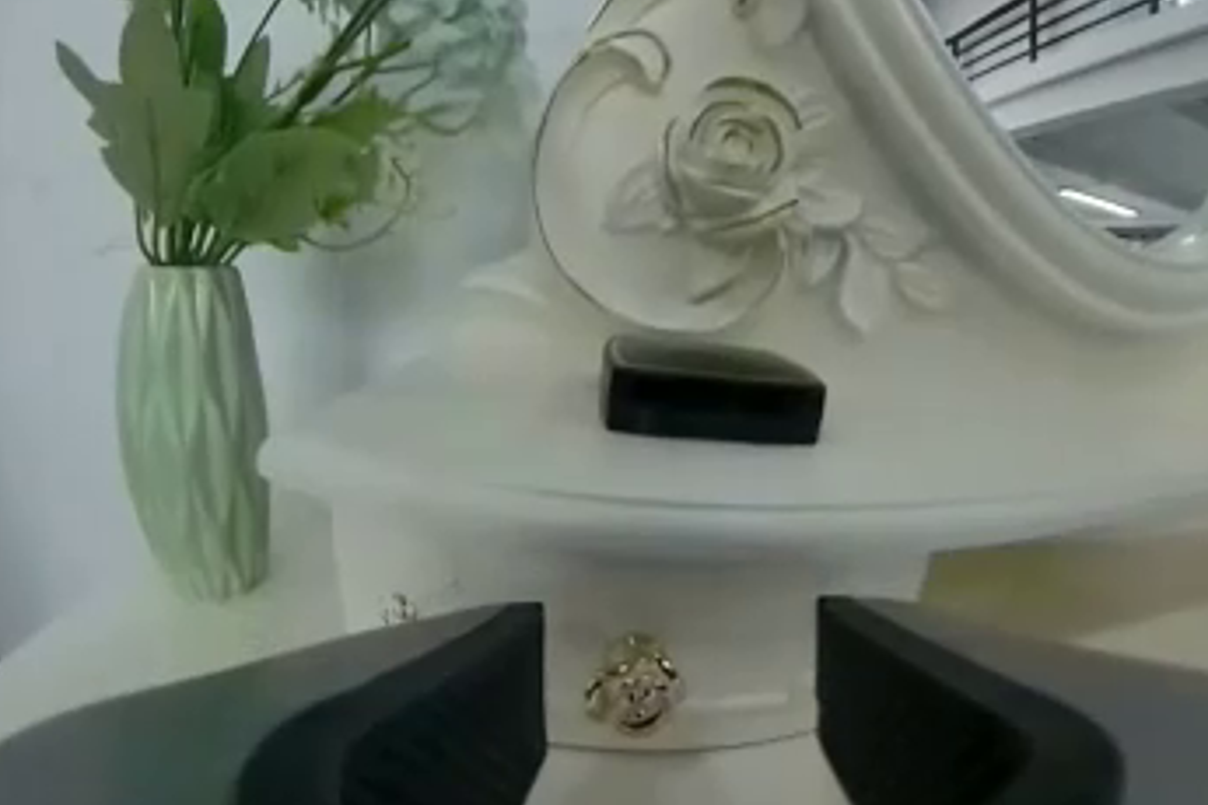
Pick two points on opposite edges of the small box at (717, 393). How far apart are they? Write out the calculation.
True span ≈ 6.4 cm
Opposite edges: (604, 383), (824, 403)
Apparent span = √((824 - 604)² + (403 - 383)²) = 221 px
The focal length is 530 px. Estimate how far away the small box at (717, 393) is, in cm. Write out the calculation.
Depth = focal length × true span / apparent span = 530 × 6.4 / 221 = 15.3 cm
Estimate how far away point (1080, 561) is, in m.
0.254
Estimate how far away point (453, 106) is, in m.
0.167
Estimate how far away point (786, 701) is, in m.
0.138
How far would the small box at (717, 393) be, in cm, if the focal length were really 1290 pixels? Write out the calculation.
Depth = focal length × true span / apparent span = 1290 × 6.4 / 221 = 37.4 cm
